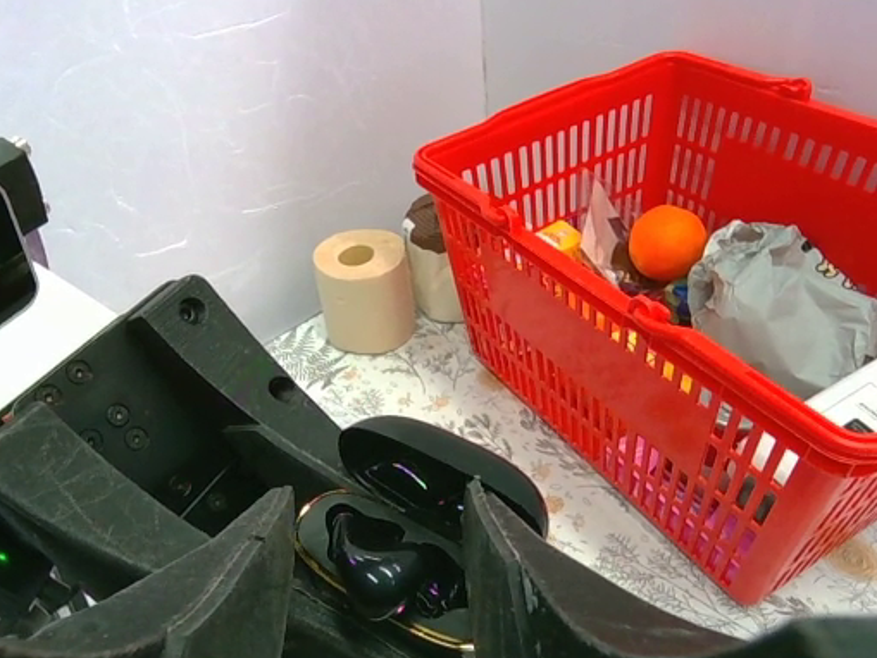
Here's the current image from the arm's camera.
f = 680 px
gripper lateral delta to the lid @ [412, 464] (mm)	right 8
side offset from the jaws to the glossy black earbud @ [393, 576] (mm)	right 3
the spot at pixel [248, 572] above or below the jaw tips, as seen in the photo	below
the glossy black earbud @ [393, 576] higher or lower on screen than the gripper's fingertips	lower
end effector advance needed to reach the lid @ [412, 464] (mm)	8
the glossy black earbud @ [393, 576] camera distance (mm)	142
